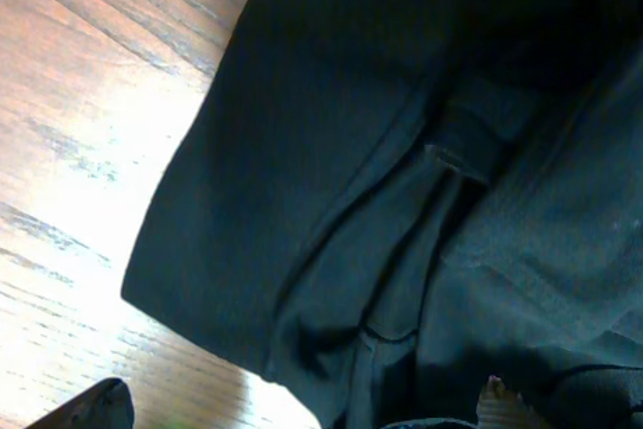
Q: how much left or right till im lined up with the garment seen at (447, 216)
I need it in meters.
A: Right by 0.047 m.
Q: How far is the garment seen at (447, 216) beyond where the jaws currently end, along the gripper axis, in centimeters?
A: About 6.6 cm.
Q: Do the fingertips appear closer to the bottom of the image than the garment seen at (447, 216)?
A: Yes.
